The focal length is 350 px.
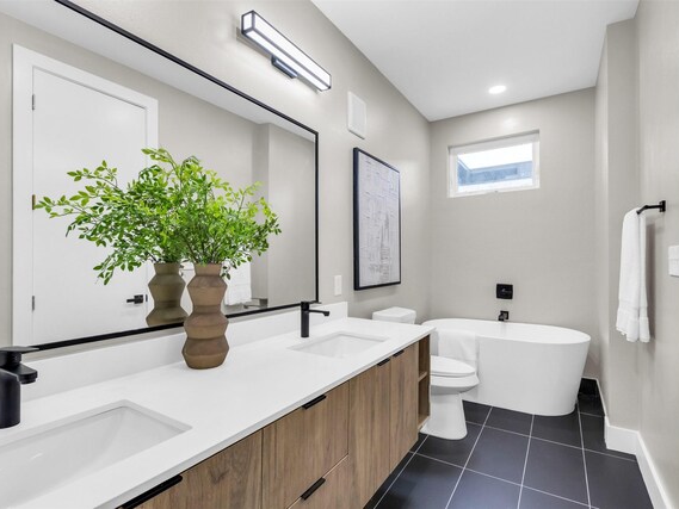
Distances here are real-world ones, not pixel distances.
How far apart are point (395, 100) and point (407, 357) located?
2.34 metres

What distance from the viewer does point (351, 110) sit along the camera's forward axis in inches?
93.8

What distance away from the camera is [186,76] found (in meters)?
1.37

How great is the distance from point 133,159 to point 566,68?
3146 mm

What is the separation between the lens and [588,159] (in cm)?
305

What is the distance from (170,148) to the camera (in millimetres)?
1261

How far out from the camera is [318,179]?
6.78ft

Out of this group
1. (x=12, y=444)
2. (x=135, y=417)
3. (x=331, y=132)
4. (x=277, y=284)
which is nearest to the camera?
(x=12, y=444)

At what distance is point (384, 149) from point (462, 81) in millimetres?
912

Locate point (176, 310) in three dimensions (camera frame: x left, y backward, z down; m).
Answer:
(0.59, -1.29, 0.20)

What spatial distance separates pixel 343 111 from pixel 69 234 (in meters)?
1.77

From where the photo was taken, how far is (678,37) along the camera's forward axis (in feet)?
4.43

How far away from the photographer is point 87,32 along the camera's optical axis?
108 cm

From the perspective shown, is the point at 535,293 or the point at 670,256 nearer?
the point at 670,256

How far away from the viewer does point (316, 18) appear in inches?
82.9

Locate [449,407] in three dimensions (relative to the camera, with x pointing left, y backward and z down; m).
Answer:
(-0.74, -2.31, 1.02)

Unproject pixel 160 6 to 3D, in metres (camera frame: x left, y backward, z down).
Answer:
(0.65, -1.30, -0.90)

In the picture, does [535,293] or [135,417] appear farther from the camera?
[535,293]

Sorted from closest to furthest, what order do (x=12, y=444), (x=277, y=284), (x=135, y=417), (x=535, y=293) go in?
(x=12, y=444) → (x=135, y=417) → (x=277, y=284) → (x=535, y=293)

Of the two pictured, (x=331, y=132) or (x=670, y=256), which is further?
(x=331, y=132)

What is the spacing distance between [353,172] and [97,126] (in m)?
1.60

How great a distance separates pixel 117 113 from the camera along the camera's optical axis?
1.12 meters

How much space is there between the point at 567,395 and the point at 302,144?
103 inches
